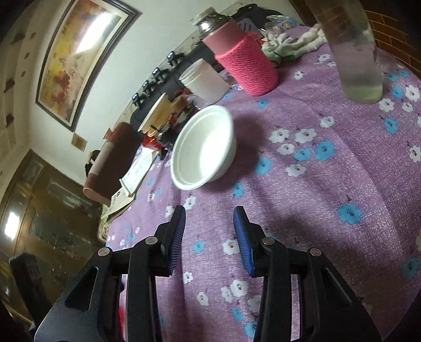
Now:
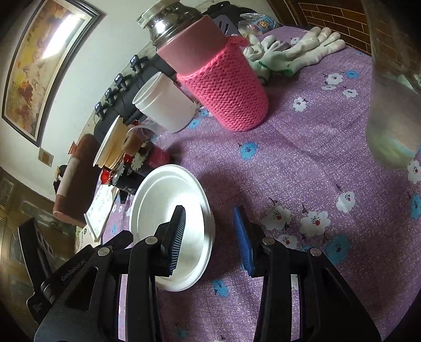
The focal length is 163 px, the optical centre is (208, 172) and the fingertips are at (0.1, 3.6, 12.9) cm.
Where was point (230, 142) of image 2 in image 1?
[251, 101]
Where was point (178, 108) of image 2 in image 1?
[214, 85]
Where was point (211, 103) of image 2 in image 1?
[237, 73]
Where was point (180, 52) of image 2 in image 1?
[217, 41]
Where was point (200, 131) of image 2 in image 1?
[230, 100]
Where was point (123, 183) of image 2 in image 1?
[165, 140]
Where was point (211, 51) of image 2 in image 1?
[235, 41]
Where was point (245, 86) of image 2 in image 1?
[258, 62]
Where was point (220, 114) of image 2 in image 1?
[243, 81]
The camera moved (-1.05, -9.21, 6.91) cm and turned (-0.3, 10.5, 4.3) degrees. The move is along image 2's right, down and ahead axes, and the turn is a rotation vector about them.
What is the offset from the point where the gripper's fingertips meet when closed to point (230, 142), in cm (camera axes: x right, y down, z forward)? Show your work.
Same point in image 1: (251, 101)
Lens distortion: too large to triangulate
Estimated depth: about 19.8 cm
Right of the camera = (x - centre x) * depth / focal length = (230 - 208) * 19.8 / 163 = 2.7 cm
Down from the camera = (y - centre y) * depth / focal length = (142 - 172) * 19.8 / 163 = -3.6 cm
From the fingertips = (right, down, depth) - fingertips = (2.7, -3.6, 19.8) - (0.1, 3.6, 12.9) = (2.6, -7.2, 6.9) cm
Would closing now pinch that exact spot? no
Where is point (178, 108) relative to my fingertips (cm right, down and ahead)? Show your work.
Same point in image 1: (214, 85)
Lens distortion: too large to triangulate
Estimated depth: about 26.4 cm
Right of the camera: about -5.2 cm
Down from the camera: about -11.1 cm
From the fingertips = (right, down, depth) - fingertips = (-5.2, -11.1, 26.4) - (0.1, 3.6, 12.9) = (-5.3, -14.7, 13.5) cm
Would closing now pinch that exact spot? no
